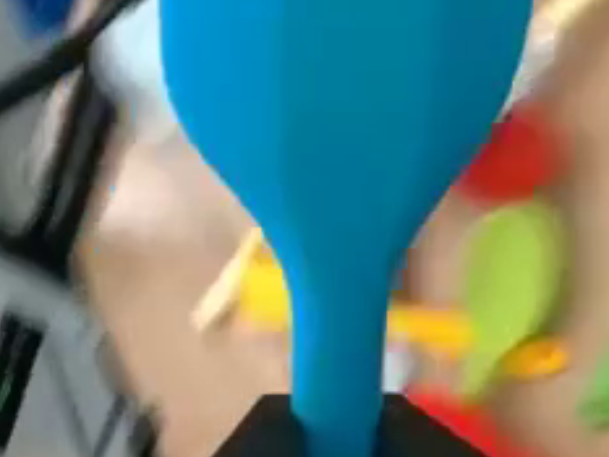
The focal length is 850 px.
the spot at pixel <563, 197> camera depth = 364 millimeters
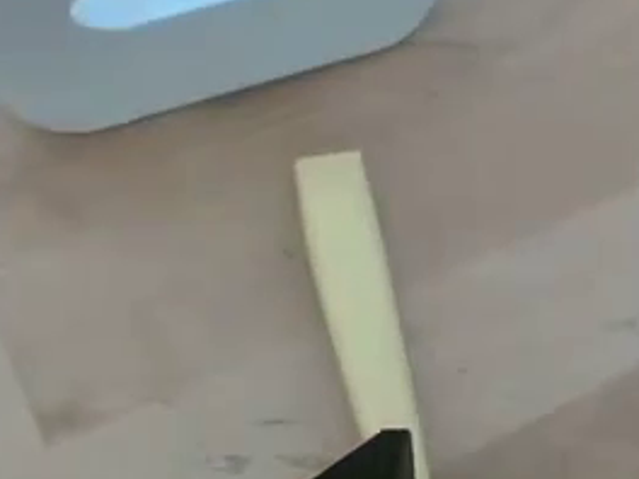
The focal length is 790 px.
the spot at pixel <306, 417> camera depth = 194 millimeters
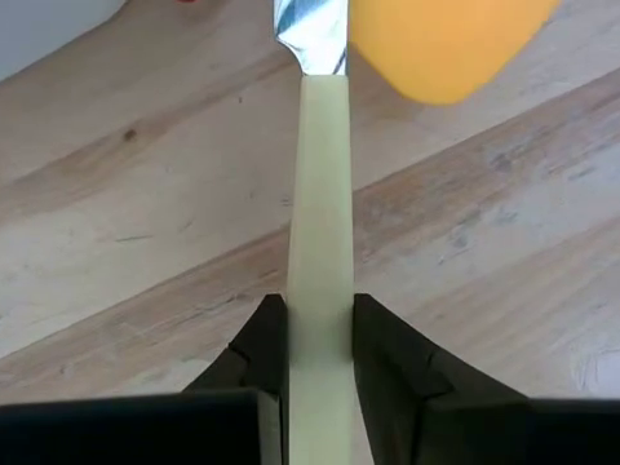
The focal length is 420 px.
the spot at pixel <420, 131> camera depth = 129 millimeters
